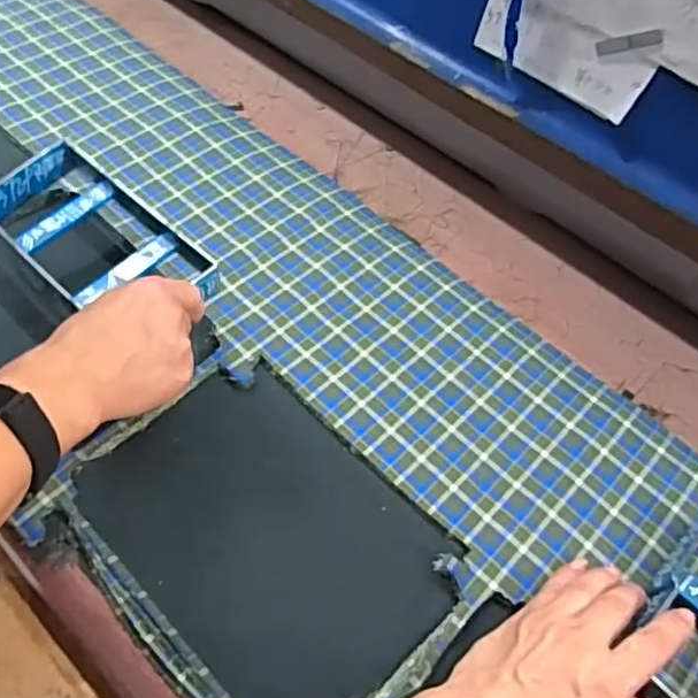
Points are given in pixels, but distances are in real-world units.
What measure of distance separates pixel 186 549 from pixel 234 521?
39mm

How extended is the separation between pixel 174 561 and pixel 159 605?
0.100 ft

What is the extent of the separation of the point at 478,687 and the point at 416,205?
0.471 metres

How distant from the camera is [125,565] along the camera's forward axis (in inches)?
17.52

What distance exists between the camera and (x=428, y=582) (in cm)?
47.6

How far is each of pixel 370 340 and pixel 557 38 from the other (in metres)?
0.299

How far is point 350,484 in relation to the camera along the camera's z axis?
50.9cm

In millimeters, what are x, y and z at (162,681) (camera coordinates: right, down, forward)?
(-119, 211, 412)

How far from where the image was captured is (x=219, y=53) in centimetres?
83.9

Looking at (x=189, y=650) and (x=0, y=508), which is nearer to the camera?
(x=0, y=508)

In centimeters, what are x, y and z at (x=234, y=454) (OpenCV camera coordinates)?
(-9.1, 8.3, 51.0)

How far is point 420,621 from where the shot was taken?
0.461m

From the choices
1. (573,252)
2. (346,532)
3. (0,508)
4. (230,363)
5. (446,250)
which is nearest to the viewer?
(0,508)

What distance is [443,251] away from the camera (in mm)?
687

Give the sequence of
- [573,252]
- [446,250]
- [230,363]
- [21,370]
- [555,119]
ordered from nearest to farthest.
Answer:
[21,370] → [230,363] → [555,119] → [446,250] → [573,252]

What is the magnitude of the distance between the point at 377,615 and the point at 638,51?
473 millimetres

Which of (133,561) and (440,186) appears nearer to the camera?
(133,561)

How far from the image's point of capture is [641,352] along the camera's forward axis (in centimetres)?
65.4

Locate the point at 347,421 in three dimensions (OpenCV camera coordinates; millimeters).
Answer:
(-3, 59, 538)

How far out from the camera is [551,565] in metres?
0.495

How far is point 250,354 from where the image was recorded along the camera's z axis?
55.6 centimetres

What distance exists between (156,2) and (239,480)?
0.715m
